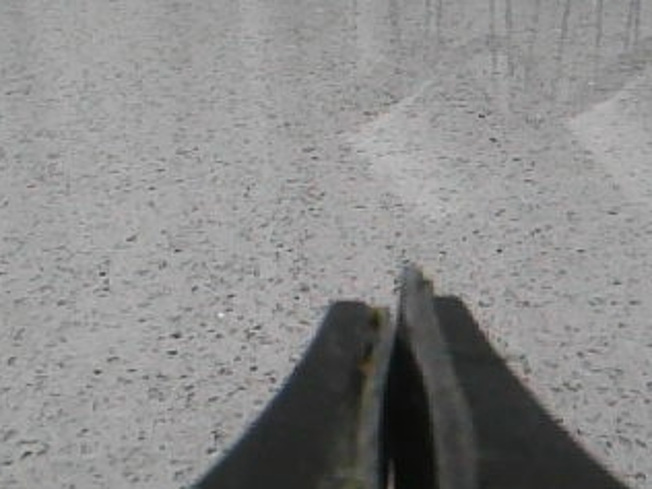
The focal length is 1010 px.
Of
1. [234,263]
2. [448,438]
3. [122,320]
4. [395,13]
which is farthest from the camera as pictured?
[395,13]

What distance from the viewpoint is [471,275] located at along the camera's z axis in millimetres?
287

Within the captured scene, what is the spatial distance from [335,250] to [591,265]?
0.075 metres

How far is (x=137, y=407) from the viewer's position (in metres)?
0.245

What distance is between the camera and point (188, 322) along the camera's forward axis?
0.274 meters

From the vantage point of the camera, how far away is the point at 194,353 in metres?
0.262

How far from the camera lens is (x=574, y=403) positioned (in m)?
0.238

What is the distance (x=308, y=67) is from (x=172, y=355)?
0.207 metres

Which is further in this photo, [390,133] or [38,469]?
[390,133]

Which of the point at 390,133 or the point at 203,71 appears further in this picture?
the point at 203,71

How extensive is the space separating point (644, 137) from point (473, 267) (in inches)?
4.39

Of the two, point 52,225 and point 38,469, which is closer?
point 38,469

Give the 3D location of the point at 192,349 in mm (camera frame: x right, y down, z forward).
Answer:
(-33, 26, 264)

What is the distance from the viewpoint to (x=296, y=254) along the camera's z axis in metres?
0.301

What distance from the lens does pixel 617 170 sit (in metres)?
0.339

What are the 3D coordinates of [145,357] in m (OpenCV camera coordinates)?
(-0.045, 0.028, 0.262)

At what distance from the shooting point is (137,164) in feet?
1.181

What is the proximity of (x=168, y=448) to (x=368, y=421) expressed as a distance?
150mm

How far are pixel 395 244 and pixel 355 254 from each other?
0.042ft

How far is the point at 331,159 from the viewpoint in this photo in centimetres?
35.5

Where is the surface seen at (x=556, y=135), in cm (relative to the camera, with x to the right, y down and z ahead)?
(8.5, -4.0, 36.6)

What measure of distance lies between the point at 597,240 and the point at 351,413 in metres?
0.223

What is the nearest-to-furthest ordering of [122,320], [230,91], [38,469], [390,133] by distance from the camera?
[38,469]
[122,320]
[390,133]
[230,91]
